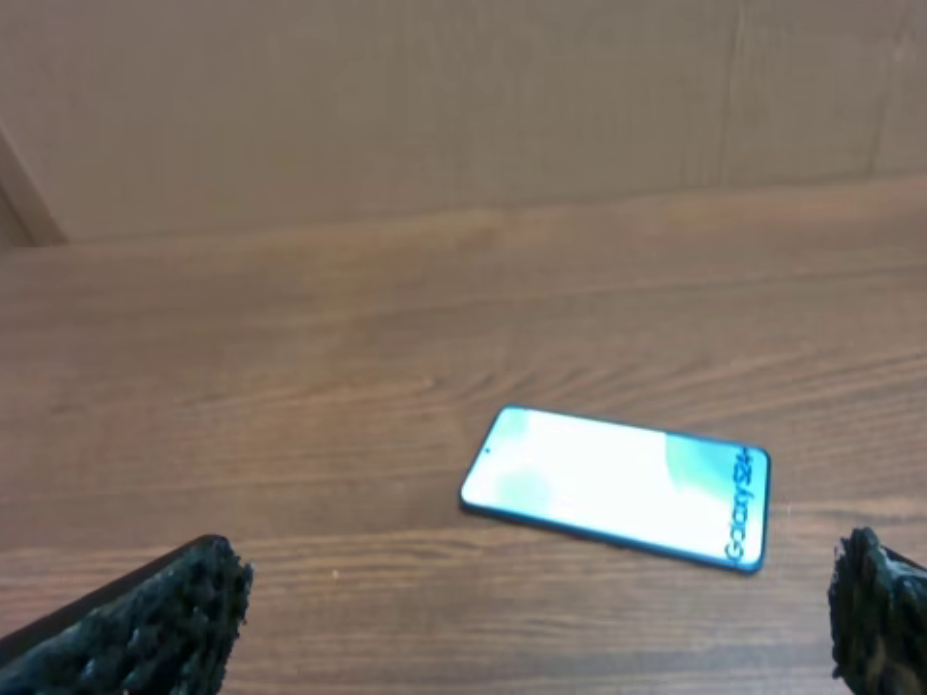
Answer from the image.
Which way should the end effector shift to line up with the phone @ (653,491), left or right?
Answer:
right
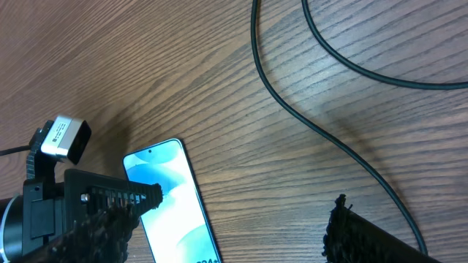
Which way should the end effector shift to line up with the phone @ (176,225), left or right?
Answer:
left
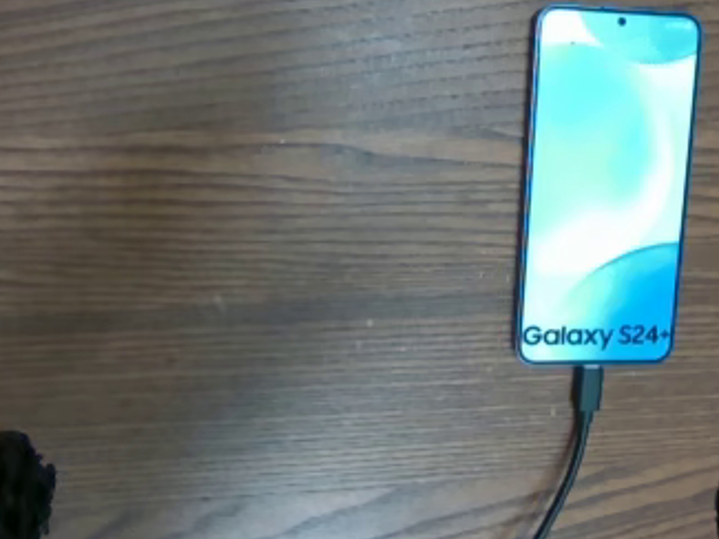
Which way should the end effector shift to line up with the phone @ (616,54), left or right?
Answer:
right
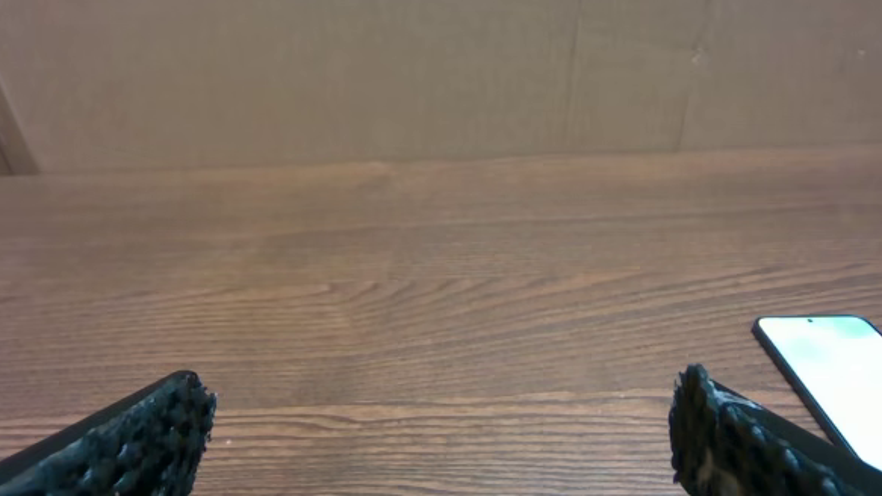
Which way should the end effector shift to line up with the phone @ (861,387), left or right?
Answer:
right
